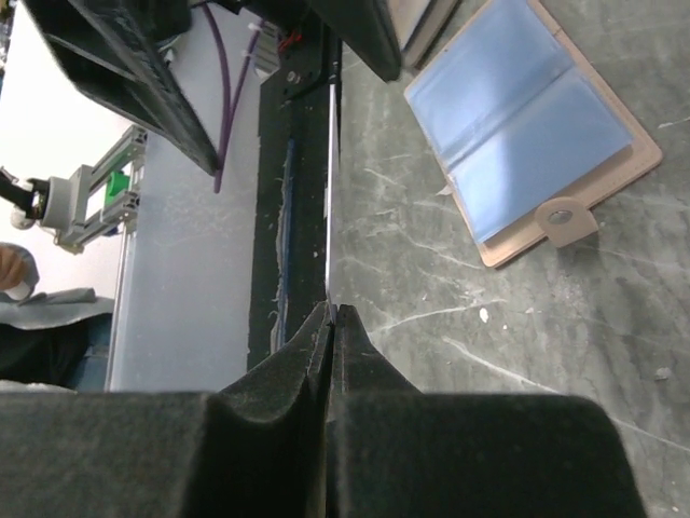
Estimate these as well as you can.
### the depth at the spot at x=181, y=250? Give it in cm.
Maybe 62.3 centimeters.

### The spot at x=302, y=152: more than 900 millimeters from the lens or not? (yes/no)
No.

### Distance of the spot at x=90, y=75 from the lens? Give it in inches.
It's 7.5 inches away.

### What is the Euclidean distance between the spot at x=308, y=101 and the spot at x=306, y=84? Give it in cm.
My estimate is 1.6 centimeters.

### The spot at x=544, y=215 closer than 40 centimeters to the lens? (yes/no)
Yes.

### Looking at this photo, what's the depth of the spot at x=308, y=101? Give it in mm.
About 451 millimeters.

